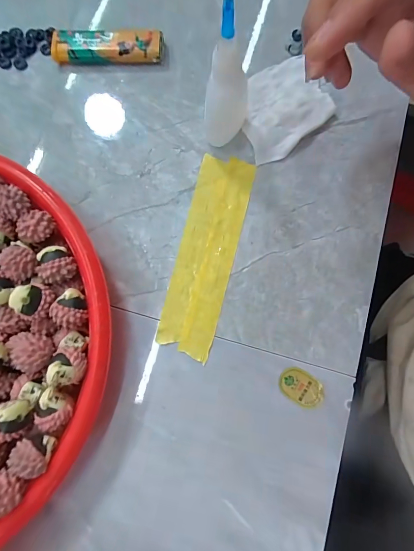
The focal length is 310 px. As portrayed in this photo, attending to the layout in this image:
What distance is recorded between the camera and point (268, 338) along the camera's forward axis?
19.3 cm

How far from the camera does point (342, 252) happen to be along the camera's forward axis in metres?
0.203

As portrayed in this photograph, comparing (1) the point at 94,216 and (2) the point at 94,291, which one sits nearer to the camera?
(2) the point at 94,291

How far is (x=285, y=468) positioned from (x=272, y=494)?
0.050 ft

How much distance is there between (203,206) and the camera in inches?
8.24

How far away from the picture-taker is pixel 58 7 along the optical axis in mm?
241

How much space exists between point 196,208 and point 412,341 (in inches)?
8.36

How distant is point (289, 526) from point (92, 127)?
277 millimetres

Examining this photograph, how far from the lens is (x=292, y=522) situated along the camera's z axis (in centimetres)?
17.4

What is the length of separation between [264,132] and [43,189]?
0.145m

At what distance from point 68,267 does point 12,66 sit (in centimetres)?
17.3

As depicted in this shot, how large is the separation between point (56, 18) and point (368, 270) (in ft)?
0.961

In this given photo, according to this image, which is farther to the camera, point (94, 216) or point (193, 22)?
point (193, 22)

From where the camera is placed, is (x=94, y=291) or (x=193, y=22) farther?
(x=193, y=22)

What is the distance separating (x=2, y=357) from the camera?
168 mm

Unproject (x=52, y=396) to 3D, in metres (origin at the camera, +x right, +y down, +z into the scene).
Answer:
(-0.078, 0.062, 0.160)

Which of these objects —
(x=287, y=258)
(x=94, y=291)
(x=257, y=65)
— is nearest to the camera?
(x=94, y=291)

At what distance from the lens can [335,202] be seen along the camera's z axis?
0.686 feet

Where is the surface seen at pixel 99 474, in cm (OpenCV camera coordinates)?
(-6.1, 11.3, 17.9)

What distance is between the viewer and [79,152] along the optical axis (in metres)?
0.218

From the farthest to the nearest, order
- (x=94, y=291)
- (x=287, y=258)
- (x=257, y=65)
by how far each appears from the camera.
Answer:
(x=257, y=65) → (x=287, y=258) → (x=94, y=291)

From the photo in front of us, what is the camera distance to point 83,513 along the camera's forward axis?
0.176 meters

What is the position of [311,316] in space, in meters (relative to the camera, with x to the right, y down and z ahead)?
(0.065, 0.025, 0.195)
